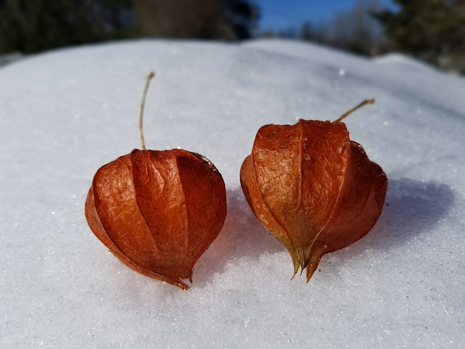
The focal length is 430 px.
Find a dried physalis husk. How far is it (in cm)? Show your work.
Location: (157, 209)
Edge pixels: (101, 166), (204, 250)
Size in the image = √((204 - 101)² + (250 - 166)²) = 133 px
True size ≈ 3.8 cm
Depth = focal length × true size / size in the image = 430 × 3.8 / 133 = 12.3 cm
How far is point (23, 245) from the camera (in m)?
0.15
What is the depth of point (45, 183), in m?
0.18
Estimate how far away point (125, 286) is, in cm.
13.7
